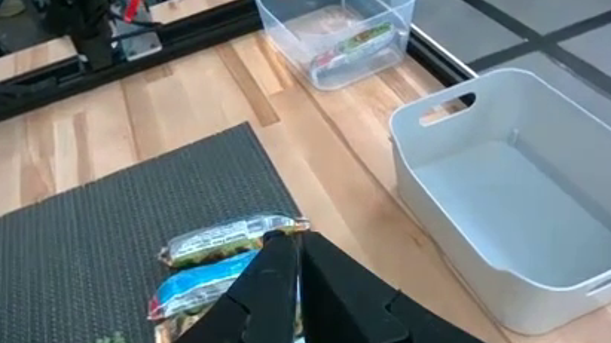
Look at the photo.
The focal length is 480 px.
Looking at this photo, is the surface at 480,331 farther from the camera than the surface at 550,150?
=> No
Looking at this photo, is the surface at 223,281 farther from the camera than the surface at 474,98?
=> No
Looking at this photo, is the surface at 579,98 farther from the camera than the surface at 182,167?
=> Yes
